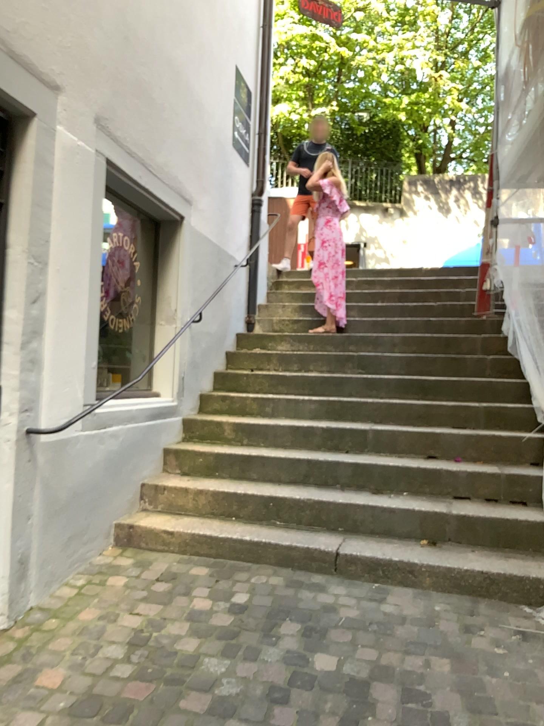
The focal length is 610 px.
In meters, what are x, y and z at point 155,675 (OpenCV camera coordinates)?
(-0.42, 1.12, 2.19)

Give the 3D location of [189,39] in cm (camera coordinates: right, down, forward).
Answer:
(-58, -223, 426)

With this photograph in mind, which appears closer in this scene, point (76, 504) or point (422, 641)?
point (422, 641)

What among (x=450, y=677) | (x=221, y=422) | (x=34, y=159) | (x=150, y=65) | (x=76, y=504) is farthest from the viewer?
(x=221, y=422)

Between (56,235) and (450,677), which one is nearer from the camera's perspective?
(450,677)

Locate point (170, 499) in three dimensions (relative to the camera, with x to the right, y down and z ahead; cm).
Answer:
(-61, 81, 360)

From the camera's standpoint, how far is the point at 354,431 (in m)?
4.02

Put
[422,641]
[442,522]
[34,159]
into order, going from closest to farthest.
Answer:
1. [422,641]
2. [34,159]
3. [442,522]

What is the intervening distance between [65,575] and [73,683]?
83 centimetres

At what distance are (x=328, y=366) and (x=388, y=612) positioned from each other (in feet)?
8.20

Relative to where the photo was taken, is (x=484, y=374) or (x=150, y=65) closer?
(x=150, y=65)

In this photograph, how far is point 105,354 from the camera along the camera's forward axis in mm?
4152

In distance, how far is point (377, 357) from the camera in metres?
4.94

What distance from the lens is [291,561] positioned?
122 inches

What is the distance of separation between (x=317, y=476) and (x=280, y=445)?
15.0 inches

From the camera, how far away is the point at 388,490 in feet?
11.6

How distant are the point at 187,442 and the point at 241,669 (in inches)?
79.0

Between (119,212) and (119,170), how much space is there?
0.60m

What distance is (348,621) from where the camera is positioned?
2.55 m

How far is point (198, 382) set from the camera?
15.4 ft

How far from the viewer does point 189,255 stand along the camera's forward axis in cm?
449

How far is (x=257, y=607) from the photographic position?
2664 millimetres

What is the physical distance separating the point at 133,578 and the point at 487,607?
163 cm
